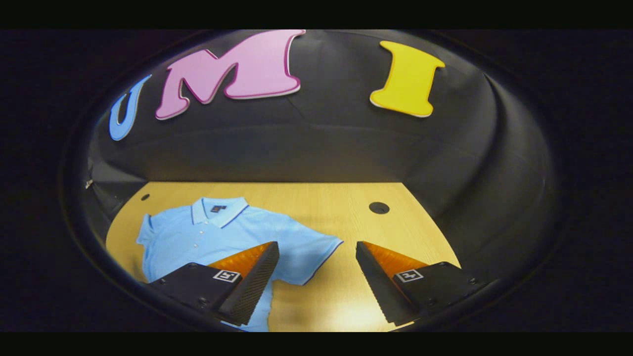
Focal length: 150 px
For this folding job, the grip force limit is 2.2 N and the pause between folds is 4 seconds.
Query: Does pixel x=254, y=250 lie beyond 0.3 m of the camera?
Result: no
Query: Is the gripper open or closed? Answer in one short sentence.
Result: The gripper is open.
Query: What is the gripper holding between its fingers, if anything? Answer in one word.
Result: Nothing
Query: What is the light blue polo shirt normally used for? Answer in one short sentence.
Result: It is worn as clothing on the upper body.
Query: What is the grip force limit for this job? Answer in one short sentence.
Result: The grip force limit is 2.2 N.
